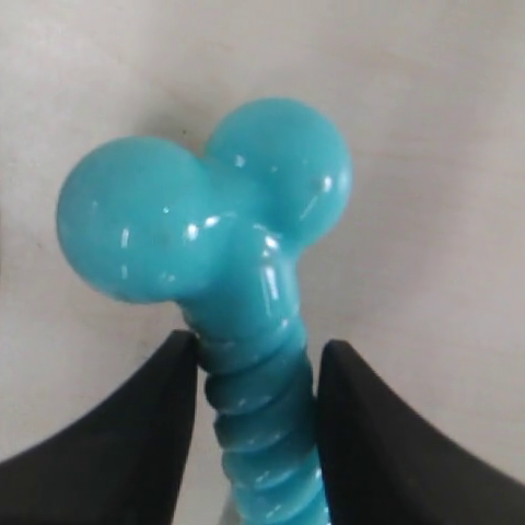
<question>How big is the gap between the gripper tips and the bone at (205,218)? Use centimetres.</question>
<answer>4.4</answer>
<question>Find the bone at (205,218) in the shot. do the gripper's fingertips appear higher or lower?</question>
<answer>lower</answer>
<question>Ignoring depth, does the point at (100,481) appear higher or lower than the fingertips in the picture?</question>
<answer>lower</answer>
